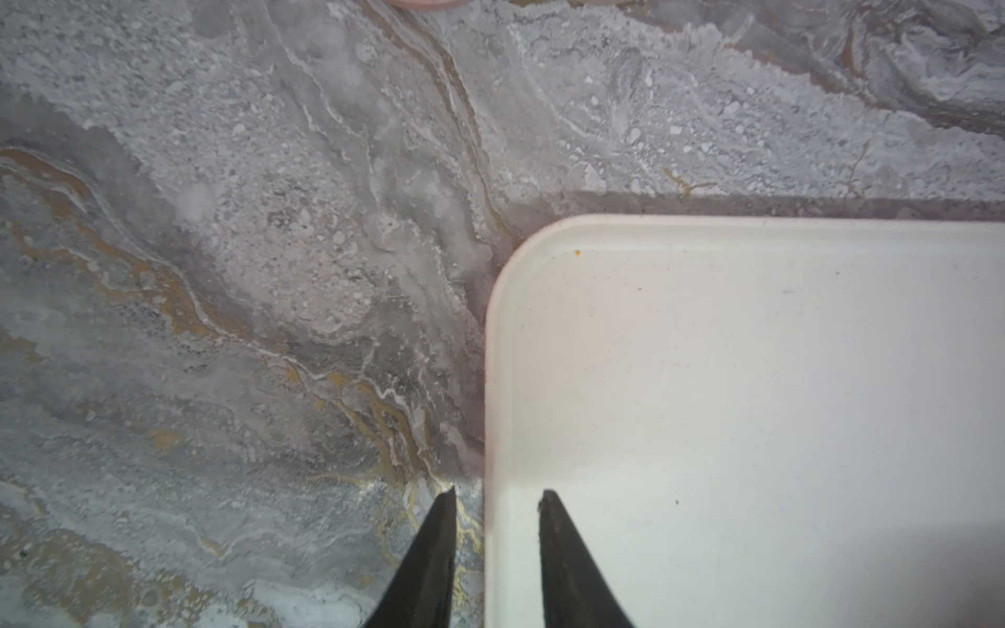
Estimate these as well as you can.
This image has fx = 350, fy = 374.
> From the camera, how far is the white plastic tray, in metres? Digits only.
0.13
